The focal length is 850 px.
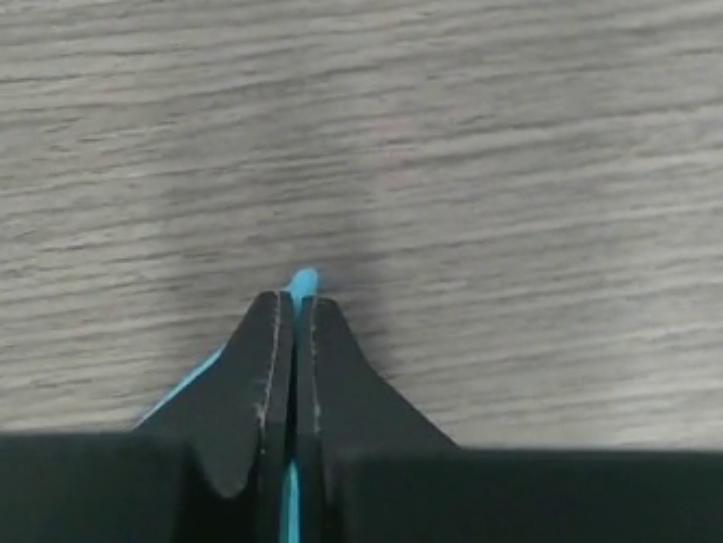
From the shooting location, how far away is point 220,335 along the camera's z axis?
156 mm

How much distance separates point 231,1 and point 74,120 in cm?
3.7

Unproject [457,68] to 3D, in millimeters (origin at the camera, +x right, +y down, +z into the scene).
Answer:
(17, -37, 154)

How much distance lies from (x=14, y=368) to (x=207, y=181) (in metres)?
0.051

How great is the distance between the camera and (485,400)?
154 millimetres

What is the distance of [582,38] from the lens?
15.3 centimetres

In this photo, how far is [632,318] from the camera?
0.153 metres

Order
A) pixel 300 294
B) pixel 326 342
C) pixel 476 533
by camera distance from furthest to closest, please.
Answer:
pixel 300 294 → pixel 326 342 → pixel 476 533

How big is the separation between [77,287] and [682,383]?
11.0 centimetres

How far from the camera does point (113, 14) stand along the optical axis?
0.515 ft

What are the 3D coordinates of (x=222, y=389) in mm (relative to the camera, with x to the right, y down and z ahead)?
(-16, 14, 99)

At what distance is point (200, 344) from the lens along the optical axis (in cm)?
15.6

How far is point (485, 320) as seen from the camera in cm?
15.4

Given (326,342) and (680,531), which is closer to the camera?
(680,531)

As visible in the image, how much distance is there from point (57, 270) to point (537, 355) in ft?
0.293

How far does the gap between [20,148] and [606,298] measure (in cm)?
11.2

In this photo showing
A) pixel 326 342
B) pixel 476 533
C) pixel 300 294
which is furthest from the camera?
pixel 300 294

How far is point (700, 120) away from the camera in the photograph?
0.500 ft

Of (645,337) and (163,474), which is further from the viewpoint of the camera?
(645,337)

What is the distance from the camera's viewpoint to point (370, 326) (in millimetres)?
155

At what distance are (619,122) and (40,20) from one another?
4.34 inches

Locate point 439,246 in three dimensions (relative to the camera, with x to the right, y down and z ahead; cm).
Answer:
(1.4, -0.5, 15.4)

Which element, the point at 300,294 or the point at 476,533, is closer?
the point at 476,533
